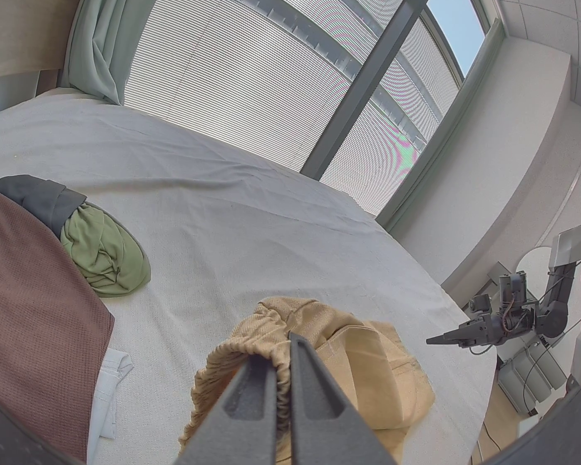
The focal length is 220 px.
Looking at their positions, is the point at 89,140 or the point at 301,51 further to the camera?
the point at 301,51

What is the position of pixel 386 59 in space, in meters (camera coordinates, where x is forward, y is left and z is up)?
(1.124, -0.660, 1.146)

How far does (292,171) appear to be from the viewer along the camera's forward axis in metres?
1.32

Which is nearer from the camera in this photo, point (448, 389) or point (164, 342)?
point (164, 342)

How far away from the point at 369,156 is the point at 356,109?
0.42 metres

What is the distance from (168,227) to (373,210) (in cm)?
197.5

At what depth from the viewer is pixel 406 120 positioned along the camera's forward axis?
1527 millimetres

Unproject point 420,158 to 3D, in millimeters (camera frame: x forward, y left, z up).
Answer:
(1747, -1195, 667)

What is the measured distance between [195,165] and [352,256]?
0.58m

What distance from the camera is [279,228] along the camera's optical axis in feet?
1.89

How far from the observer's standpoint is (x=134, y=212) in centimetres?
32.2

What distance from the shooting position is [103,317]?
0.561ft

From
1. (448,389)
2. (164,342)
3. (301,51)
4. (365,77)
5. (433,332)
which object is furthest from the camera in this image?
(365,77)

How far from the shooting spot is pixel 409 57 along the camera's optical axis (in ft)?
3.92

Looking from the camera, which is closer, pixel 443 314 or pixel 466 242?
pixel 443 314

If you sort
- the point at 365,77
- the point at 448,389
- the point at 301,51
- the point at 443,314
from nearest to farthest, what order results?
1. the point at 448,389
2. the point at 443,314
3. the point at 301,51
4. the point at 365,77

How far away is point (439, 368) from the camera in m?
0.41

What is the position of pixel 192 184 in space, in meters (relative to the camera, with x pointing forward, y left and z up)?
(0.505, 0.246, 0.121)

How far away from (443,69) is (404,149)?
0.84m

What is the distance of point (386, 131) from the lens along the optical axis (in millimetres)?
1525

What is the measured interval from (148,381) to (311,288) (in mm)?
331

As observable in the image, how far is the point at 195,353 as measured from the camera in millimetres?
216

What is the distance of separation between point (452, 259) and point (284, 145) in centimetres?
170.0
